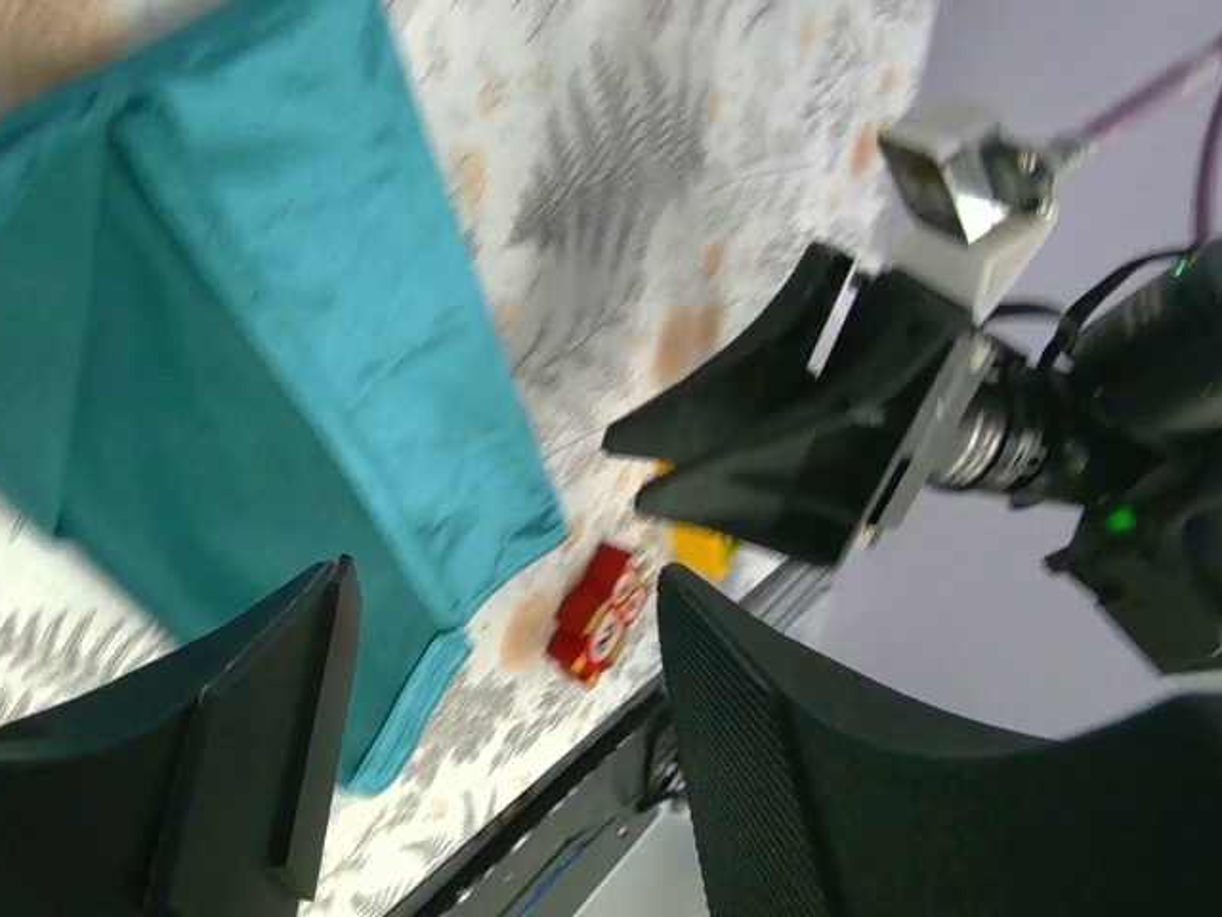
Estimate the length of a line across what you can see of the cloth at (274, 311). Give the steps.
True size ≈ 14.9 cm
Edges: (58, 536), (428, 152)
Size in the image = sqrt((428 - 58)^2 + (536 - 152)^2) = 533 px
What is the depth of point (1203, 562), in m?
0.301
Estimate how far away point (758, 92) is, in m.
0.443
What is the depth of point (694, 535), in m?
0.502
